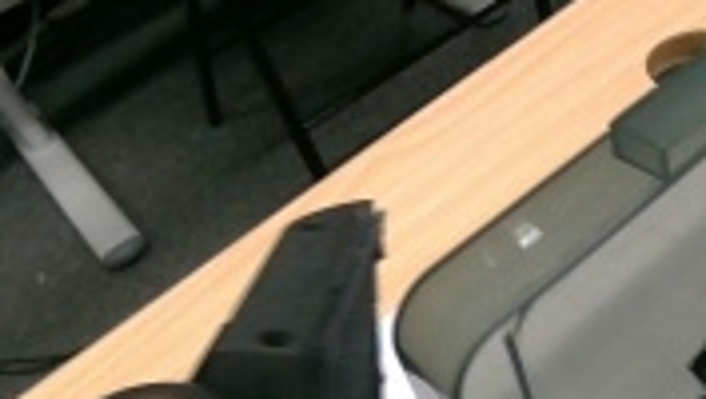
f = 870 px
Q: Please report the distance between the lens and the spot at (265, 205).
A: 138.4 cm
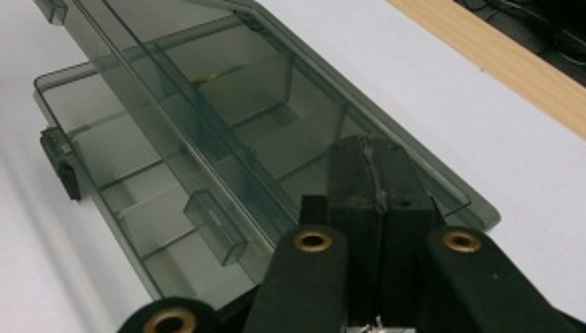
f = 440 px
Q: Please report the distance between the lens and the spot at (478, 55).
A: 38.7 cm
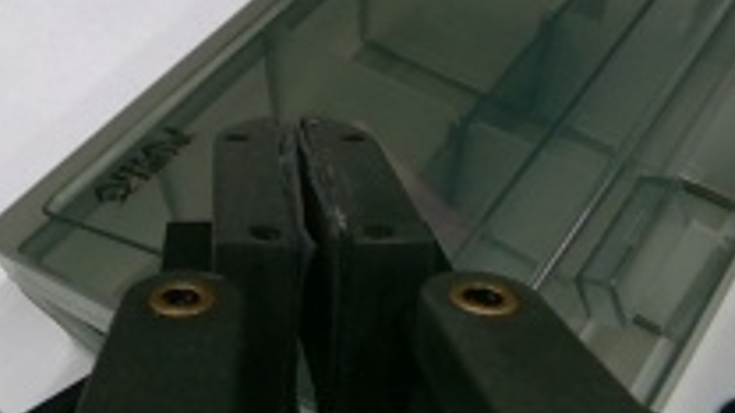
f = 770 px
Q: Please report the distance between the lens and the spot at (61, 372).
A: 20.0 cm
